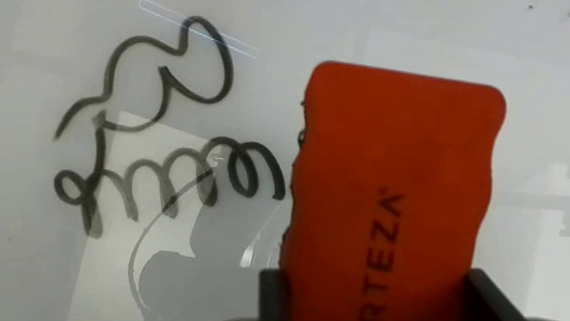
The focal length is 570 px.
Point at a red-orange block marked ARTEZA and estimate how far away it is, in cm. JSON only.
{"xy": [393, 172], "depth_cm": 15.1}
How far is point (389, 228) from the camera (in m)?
0.153
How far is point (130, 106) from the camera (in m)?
0.293
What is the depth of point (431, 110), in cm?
14.9
